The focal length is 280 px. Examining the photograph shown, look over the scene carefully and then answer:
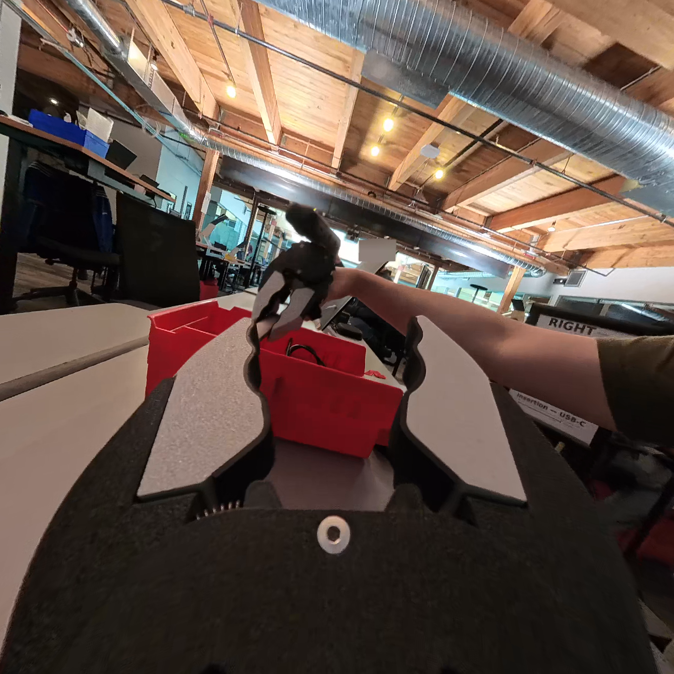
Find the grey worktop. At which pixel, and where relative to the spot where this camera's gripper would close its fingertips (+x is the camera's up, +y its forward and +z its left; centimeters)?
[73,419], offset (-8.4, 11.3, 23.9)

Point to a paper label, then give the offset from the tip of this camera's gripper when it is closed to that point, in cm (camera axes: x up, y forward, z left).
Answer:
(550,415), offset (-20.7, 56.9, -54.0)

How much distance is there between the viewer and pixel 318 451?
334mm

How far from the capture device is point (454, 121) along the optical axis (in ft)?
10.661

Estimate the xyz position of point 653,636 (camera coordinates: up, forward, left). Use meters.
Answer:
(-0.398, 0.375, -0.420)

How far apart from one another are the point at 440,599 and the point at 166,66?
272.31 inches

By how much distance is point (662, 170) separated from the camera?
2300 mm

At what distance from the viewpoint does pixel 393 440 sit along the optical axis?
0.083 metres

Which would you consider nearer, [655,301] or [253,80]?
[253,80]

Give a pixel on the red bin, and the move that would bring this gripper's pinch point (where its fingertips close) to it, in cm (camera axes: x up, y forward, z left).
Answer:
(328, 408), offset (-9.0, 17.8, 0.9)

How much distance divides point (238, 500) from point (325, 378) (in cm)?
24.0

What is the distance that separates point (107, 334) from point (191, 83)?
5858 mm

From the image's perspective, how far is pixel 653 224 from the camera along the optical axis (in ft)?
13.703

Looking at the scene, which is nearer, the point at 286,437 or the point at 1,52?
the point at 286,437

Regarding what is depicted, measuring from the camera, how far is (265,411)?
0.254 ft

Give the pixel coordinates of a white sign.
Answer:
[569,326]

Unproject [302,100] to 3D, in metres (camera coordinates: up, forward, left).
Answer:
(3.686, 4.416, 0.545)

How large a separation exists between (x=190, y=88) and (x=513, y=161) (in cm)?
495.6

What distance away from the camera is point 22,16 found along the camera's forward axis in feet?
11.494

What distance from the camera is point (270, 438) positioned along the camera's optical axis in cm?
7.2

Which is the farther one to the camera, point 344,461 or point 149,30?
point 149,30
